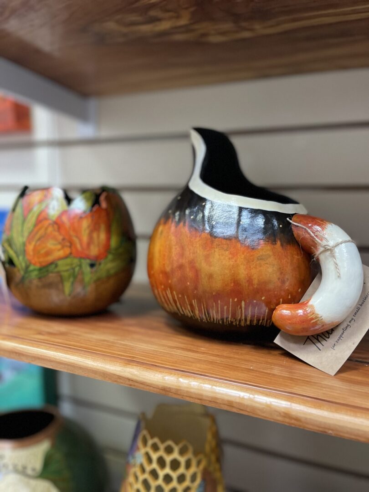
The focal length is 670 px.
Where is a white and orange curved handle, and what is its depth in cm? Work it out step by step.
Pixel: (332, 281)
Edges: (312, 334), (333, 223)
Span in the image = √((333 − 312)² + (334 − 223)²) = 113 px
Real span ≈ 10.4 cm
Depth = focal length × real span / span in the image = 670 × 10.4 / 113 = 61.7 cm
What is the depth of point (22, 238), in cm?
76.3
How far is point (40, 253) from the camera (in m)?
0.75
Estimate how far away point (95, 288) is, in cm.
77.1
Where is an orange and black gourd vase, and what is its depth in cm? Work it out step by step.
Pixel: (226, 246)
Edges: (209, 130), (238, 330)
Span in the image = √((238 − 209)² + (330 − 130)²) = 202 px
Real span ≈ 20.2 cm
Depth = focal length × real span / span in the image = 670 × 20.2 / 202 = 67.0 cm
